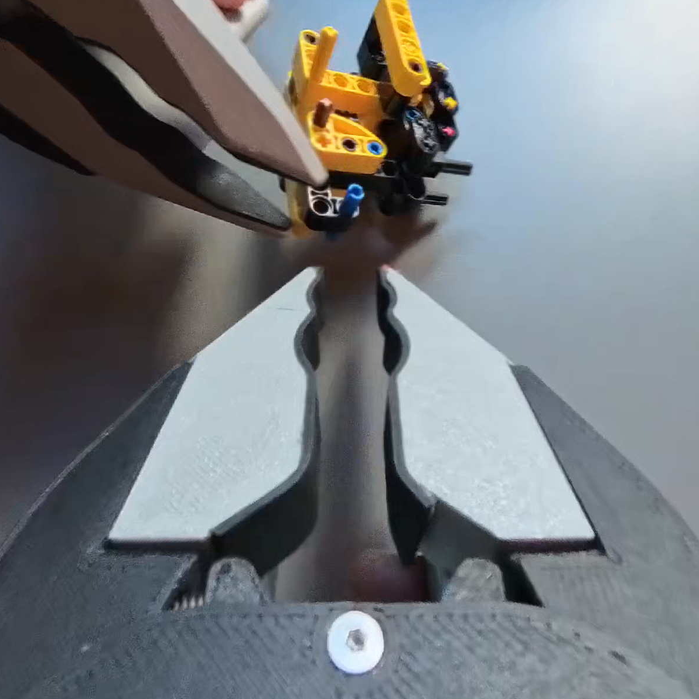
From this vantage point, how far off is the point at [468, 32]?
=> about 193 millimetres
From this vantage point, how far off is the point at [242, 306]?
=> about 179 millimetres
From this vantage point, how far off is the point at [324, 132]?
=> about 133 millimetres
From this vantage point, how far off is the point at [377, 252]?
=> about 174 millimetres
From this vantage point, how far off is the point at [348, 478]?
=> about 154 millimetres
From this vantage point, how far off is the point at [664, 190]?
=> about 158 millimetres
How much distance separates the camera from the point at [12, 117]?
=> about 143 millimetres
